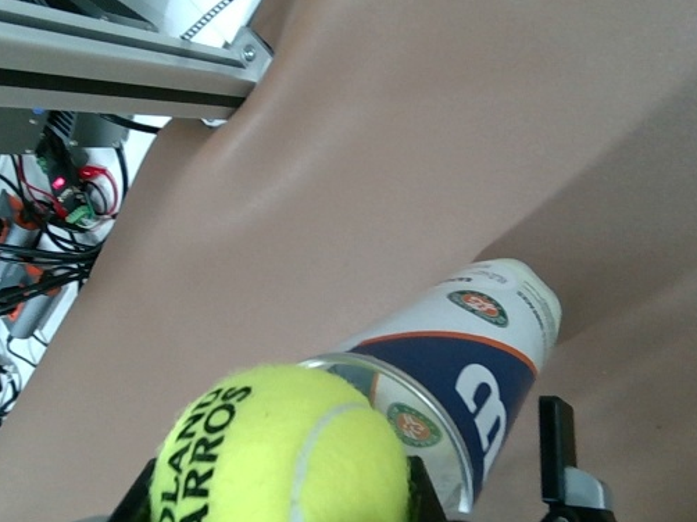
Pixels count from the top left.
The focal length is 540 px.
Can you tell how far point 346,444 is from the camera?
0.121 meters
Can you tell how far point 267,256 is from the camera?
0.436 meters
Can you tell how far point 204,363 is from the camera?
0.492 meters
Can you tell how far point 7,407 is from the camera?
0.719 meters
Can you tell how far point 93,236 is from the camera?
0.552 meters
